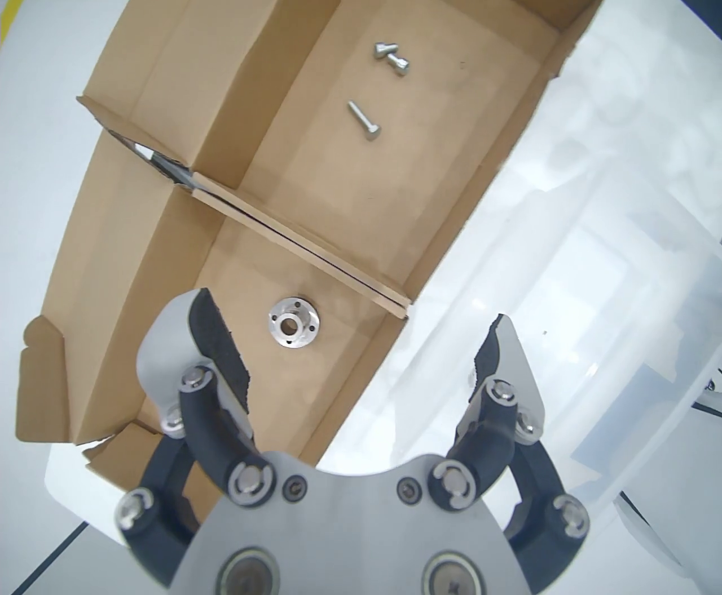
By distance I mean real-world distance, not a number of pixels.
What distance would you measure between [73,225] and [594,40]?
2.195ft

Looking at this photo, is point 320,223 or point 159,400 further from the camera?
point 320,223

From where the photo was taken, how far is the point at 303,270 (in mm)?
288

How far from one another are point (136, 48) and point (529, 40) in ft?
1.43

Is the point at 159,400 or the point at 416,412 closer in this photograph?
the point at 159,400

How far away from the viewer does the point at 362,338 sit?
0.974 ft

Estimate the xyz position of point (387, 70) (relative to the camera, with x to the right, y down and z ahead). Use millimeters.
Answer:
(34, -225, 253)

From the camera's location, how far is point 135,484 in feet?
0.90

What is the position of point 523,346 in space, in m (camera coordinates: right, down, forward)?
(0.190, 0.051, 0.293)

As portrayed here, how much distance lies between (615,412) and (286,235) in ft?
1.39

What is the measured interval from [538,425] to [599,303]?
302 mm

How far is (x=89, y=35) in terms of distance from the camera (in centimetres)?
31.4

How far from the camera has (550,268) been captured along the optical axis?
10.96 inches

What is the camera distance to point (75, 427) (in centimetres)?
26.9

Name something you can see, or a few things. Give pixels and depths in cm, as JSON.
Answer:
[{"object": "long bolt", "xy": [363, 121], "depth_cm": 25.6}]

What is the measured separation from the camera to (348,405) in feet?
0.85

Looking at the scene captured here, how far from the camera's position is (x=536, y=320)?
0.29 m
